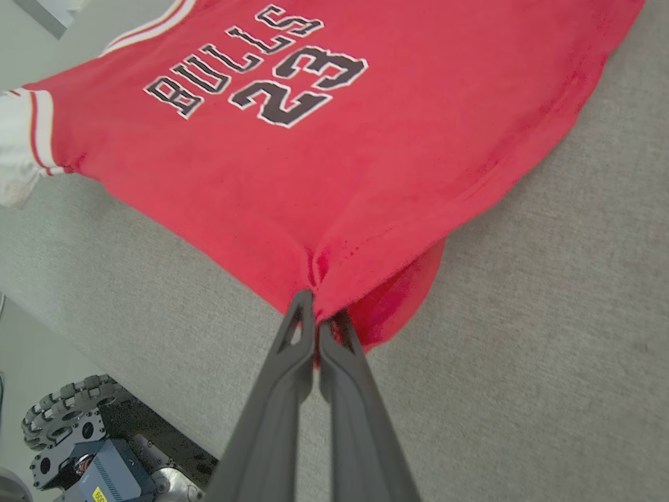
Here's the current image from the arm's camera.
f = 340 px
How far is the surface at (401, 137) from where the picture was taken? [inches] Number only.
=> 8.4
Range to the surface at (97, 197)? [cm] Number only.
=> 31.5
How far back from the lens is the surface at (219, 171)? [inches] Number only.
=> 8.7
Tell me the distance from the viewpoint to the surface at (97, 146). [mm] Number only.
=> 246
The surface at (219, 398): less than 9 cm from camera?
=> no
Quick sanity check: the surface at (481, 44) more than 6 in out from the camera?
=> yes
